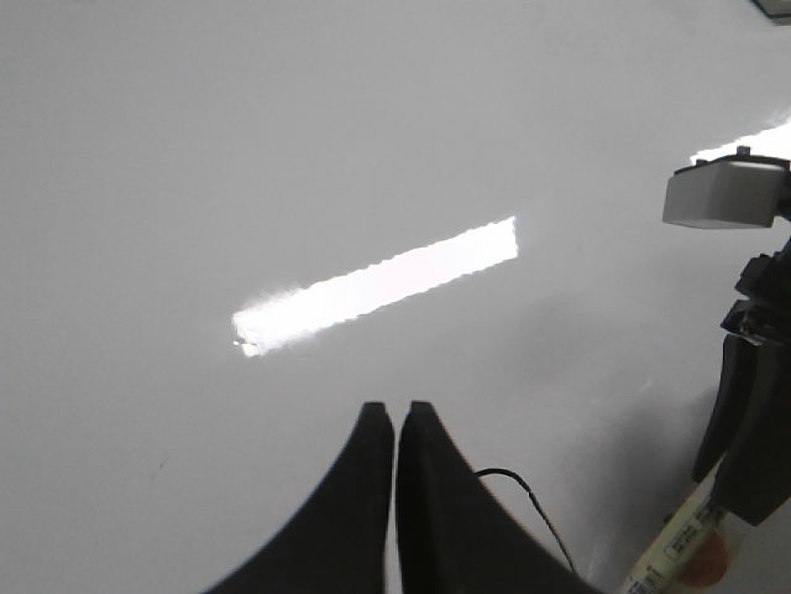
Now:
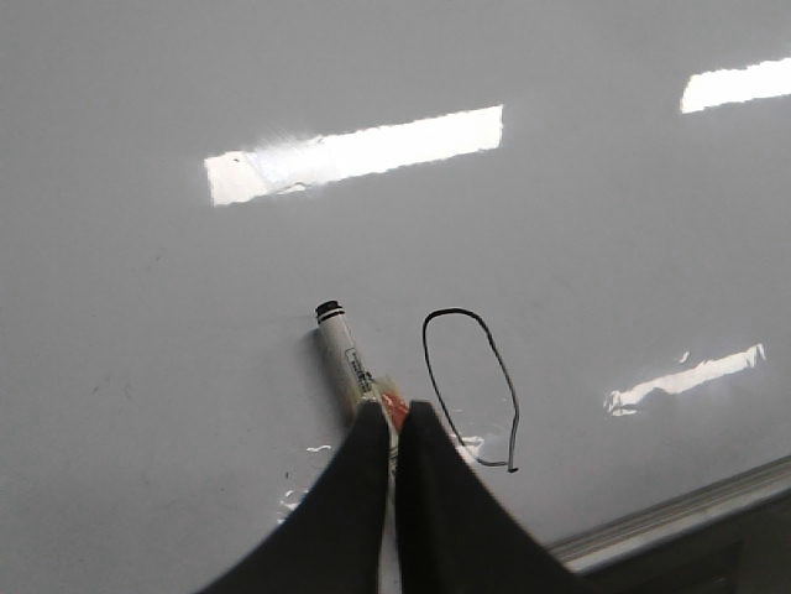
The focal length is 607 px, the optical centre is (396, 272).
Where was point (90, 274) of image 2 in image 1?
[91, 495]
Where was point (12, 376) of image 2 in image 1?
out of view
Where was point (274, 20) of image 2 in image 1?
[262, 199]
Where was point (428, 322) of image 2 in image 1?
hidden
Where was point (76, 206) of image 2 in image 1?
[74, 422]
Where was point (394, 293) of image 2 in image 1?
hidden
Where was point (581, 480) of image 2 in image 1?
out of view
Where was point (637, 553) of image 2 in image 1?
out of view
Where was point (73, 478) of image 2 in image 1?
out of view
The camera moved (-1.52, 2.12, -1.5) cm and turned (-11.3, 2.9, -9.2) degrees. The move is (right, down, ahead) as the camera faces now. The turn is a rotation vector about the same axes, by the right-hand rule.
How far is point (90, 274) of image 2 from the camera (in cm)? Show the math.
In image 1: (91, 495)
Lens distortion: small
Without the rotation = (91, 495) rotated by (11.3, -2.9, 9.2) degrees = (44, 319)
Disparity in x = 44 - 90 = -46 px
Pixels from centre = 44 - 396 = -352 px
Depth = (focal length * move right - pixels from centre * move ahead) / disparity = (607 * (-1.52) - (-352) * (-1.5)) / (-46) = (-922.64 - 528) / (-46) = -1450.64 / (-46) = 31.5 cm
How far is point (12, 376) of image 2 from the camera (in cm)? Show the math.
In image 1: out of view, so can't triangulate
Depth by eye ~ 28.8 cm
